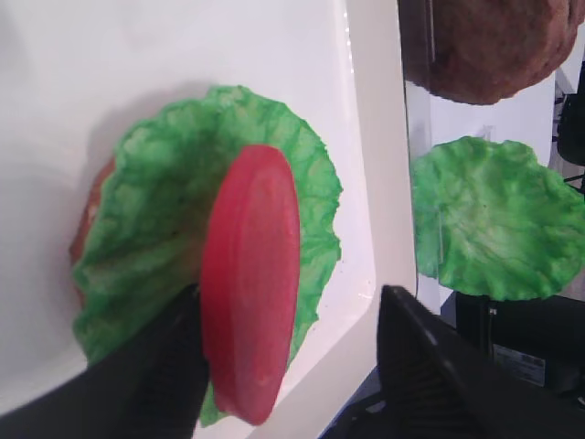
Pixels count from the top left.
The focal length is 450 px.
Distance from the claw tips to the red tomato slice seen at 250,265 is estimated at 0.018 metres.
